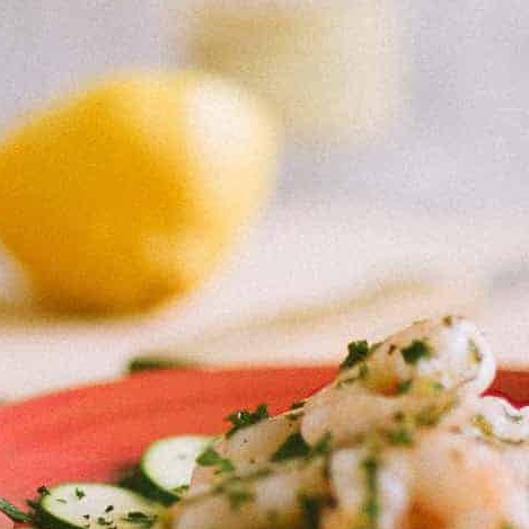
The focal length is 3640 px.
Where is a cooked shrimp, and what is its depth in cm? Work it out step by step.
Location: (399, 381)
Opposite edges: (300, 426), (485, 343)
Apparent span = √((485 - 300)² + (426 - 343)²) = 203 px
Actual span ≈ 3.7 cm
Depth = focal length × actual span / apparent span = 3640 × 3.7 / 203 = 66.3 cm
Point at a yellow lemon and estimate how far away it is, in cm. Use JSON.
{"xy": [130, 186], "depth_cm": 92.3}
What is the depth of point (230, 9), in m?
1.148
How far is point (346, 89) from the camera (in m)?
1.145
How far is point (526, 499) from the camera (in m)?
0.633
